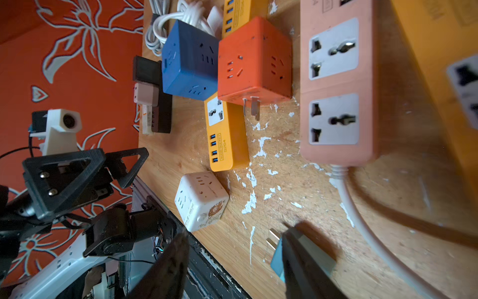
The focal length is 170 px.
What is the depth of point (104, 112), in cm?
59.7
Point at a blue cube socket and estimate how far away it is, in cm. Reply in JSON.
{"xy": [191, 48], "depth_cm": 18.7}
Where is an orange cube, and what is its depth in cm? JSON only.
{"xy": [254, 59], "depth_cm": 14.6}
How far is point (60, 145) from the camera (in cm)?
23.0
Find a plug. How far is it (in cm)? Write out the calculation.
Position in the image: (201, 198)
Edges: (191, 173), (212, 224)
Apparent span = sqrt((212 - 191)^2 + (224 - 173)^2) = 55 px
Actual span: about 7.9 cm
Depth = focal length * actual span / apparent span = 170 * 7.9 / 55 = 24.4 cm
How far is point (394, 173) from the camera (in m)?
0.12
